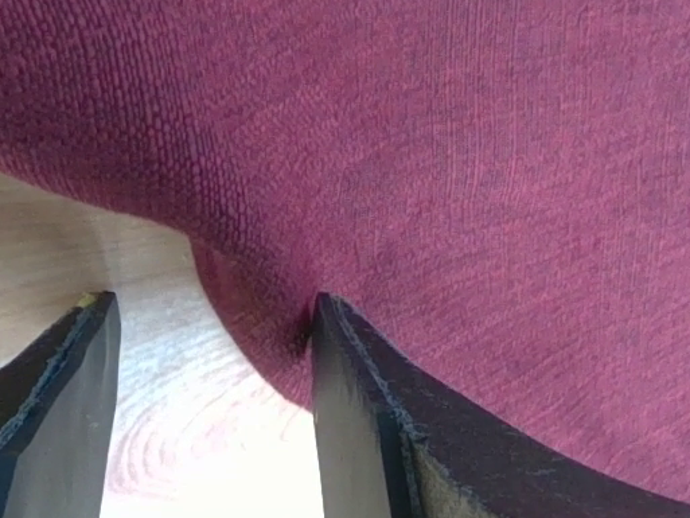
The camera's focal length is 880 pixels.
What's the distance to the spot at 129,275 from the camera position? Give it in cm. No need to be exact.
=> 15
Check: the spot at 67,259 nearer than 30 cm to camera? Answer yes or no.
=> yes
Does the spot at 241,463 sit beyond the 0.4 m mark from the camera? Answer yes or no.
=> no
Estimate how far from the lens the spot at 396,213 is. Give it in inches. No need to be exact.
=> 7
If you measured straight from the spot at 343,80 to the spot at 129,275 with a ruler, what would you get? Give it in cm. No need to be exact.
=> 5
